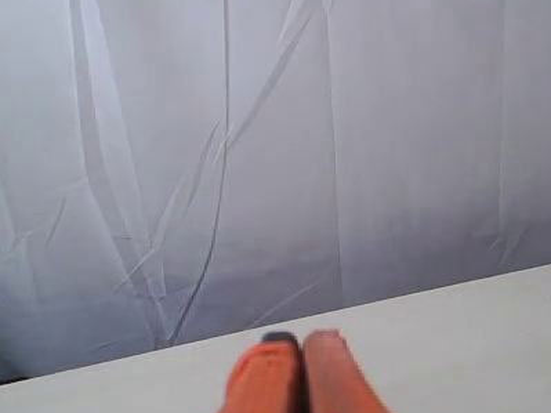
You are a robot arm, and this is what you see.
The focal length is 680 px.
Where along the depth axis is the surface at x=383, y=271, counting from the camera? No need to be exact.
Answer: 100 centimetres
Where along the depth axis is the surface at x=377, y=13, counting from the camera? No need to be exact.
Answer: 83 centimetres
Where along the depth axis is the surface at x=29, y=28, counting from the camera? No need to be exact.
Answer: 74 centimetres
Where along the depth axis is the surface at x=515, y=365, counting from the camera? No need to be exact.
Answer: 71 centimetres
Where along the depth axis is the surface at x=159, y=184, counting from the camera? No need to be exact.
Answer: 85 centimetres
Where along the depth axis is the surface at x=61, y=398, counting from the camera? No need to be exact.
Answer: 70 centimetres
